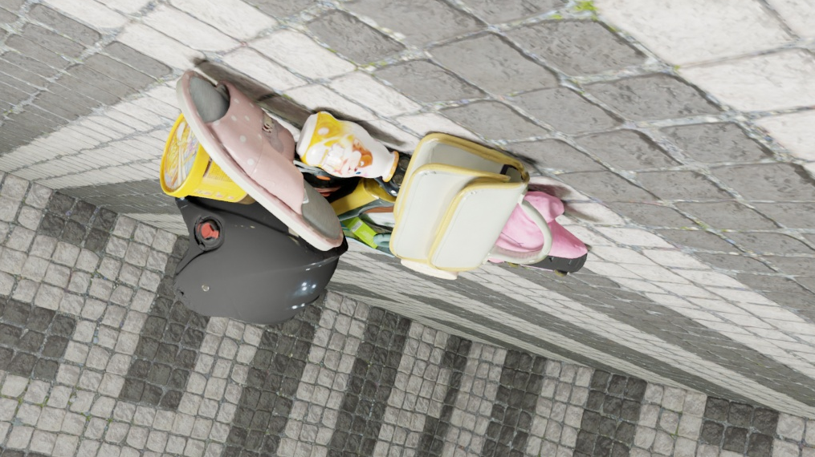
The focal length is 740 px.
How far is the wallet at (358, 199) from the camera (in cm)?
101.8
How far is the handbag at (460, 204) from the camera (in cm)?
79.5
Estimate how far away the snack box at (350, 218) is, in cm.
123.3
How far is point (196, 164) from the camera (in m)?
0.920
